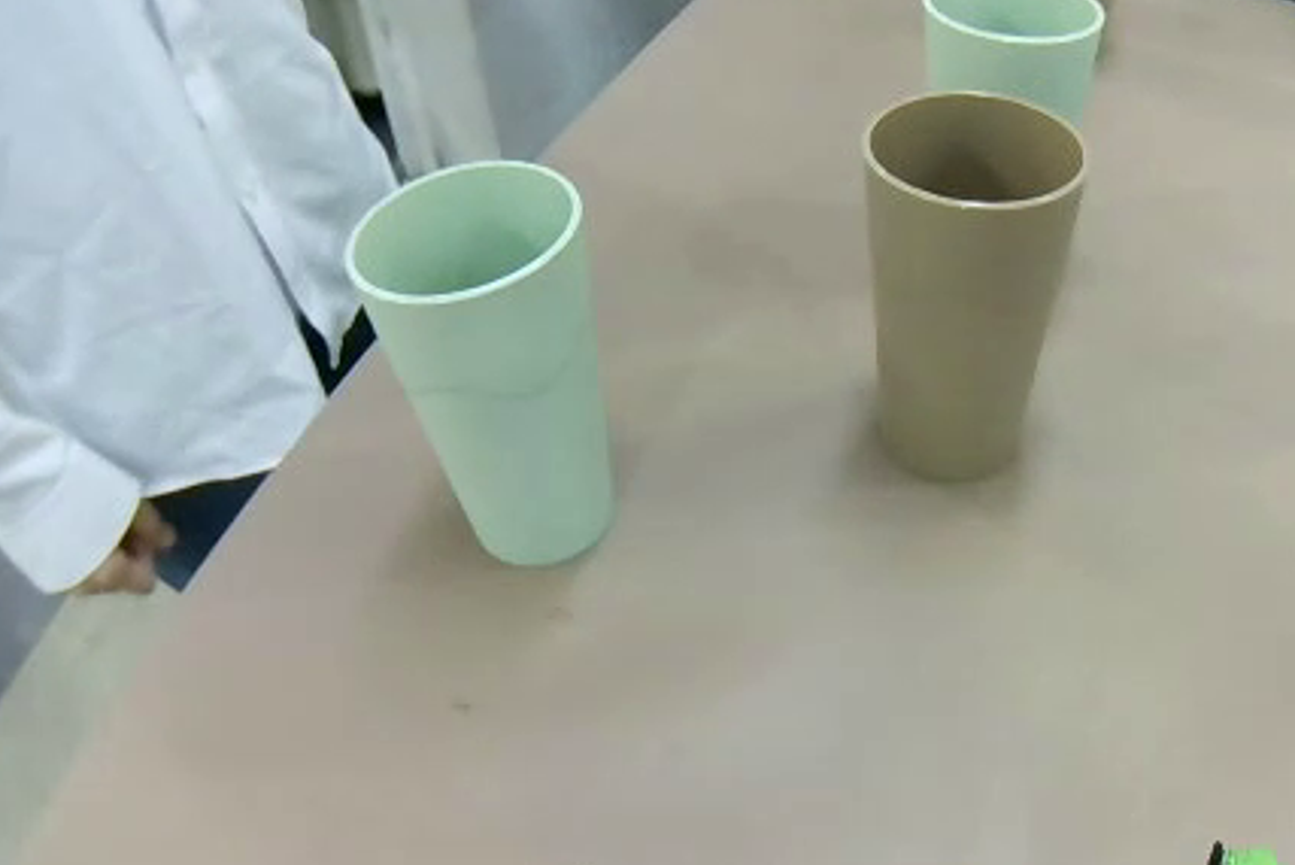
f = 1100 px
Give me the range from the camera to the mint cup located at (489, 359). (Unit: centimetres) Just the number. 38
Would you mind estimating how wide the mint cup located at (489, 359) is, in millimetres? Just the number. 75
